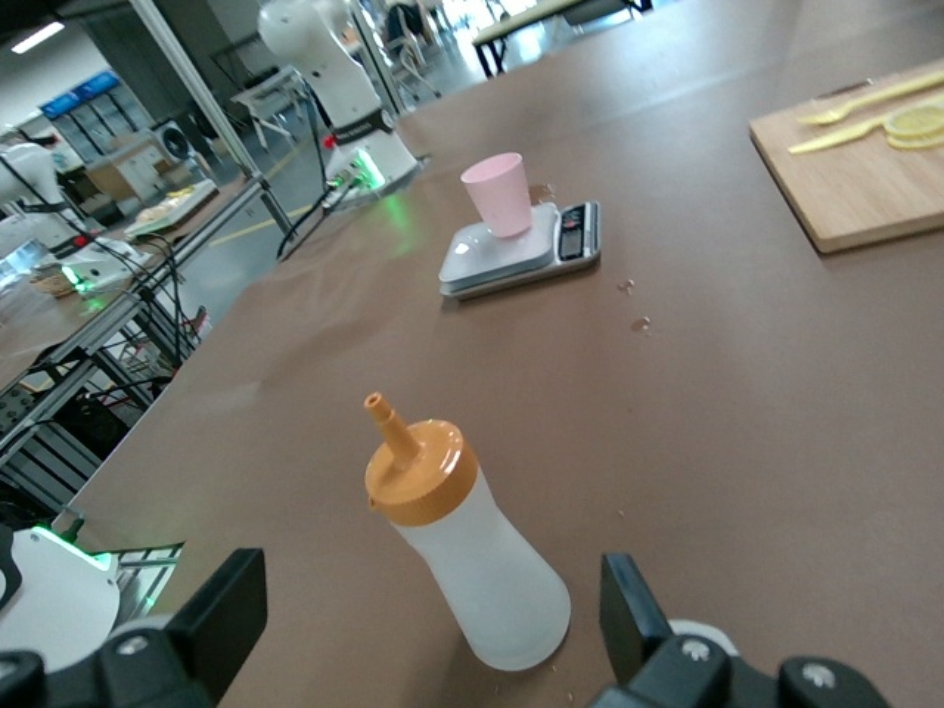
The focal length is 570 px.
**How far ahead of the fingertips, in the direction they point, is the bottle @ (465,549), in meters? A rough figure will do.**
0.12 m

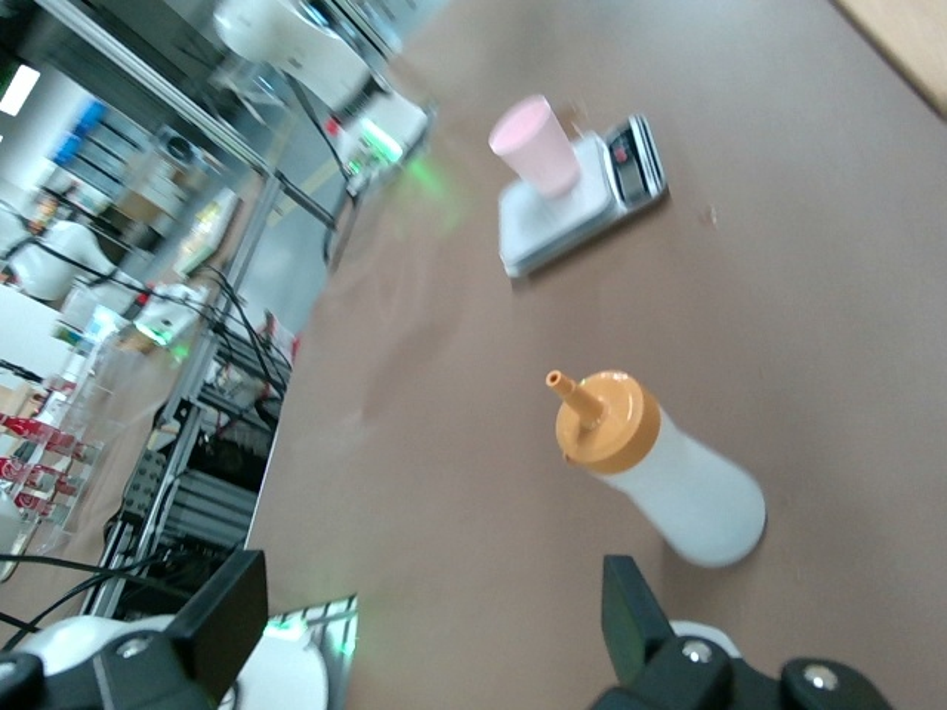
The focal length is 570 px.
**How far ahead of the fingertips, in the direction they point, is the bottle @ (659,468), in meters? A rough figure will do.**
0.14 m

